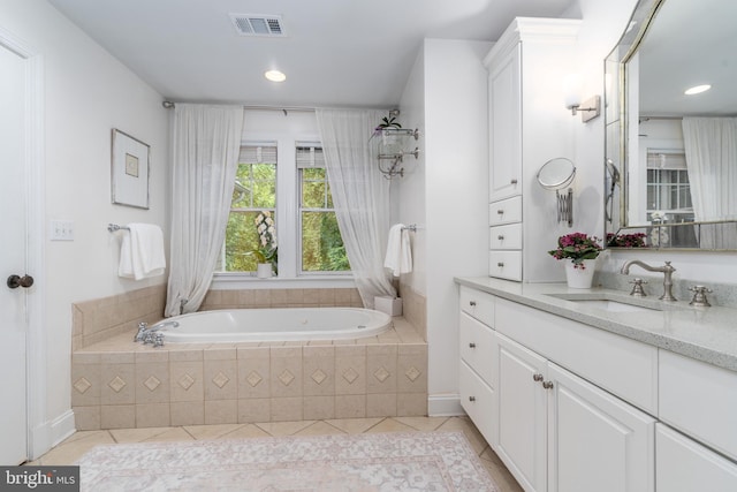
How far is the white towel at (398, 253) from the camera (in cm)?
250.6
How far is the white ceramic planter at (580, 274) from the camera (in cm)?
159.9
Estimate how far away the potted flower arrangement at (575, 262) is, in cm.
158.7
